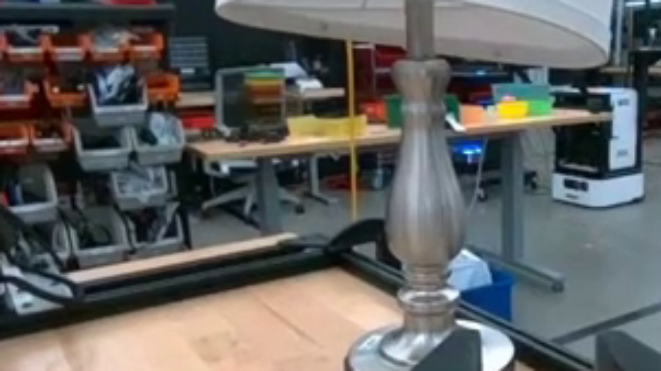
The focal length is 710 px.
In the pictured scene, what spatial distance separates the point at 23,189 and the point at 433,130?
1.961m

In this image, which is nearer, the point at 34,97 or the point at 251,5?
the point at 251,5

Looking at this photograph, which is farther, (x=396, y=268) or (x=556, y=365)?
(x=396, y=268)

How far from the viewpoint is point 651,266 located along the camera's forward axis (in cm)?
305.3

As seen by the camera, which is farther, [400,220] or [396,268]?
[396,268]

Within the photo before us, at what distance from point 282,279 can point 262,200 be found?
1981 mm

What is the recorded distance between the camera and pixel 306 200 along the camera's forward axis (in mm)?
4581

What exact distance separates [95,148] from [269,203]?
73.4cm

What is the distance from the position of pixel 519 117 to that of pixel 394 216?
8.383ft

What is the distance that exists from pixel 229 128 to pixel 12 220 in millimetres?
1982

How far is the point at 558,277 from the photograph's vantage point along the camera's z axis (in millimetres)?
2924

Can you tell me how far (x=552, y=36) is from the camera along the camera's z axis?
0.421 meters

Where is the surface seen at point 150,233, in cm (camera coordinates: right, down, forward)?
(-54.0, 15.5, 233.1)

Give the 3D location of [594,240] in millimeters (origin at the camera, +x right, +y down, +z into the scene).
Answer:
(1373, 282, 3523)

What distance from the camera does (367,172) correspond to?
484.9 centimetres

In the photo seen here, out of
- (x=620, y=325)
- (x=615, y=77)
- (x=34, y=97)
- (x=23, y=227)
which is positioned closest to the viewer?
(x=23, y=227)

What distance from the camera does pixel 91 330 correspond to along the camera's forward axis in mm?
710

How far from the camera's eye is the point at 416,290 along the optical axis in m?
0.507

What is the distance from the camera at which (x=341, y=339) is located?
63.8 cm

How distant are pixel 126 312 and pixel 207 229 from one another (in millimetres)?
3048

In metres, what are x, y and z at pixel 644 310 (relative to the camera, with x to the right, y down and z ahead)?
(1.231, 0.490, 2.598)

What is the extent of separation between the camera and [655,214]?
3888 mm

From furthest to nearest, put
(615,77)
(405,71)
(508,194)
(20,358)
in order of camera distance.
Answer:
(615,77)
(508,194)
(20,358)
(405,71)
